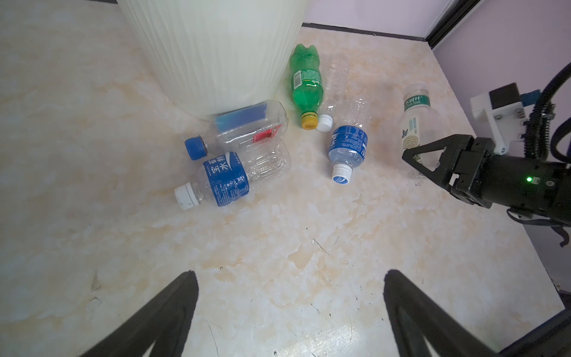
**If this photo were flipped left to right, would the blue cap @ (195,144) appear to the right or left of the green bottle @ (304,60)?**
right

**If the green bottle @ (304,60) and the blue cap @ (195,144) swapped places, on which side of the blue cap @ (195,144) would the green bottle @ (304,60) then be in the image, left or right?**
left

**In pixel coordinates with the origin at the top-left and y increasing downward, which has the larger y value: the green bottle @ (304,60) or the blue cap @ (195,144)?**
the blue cap

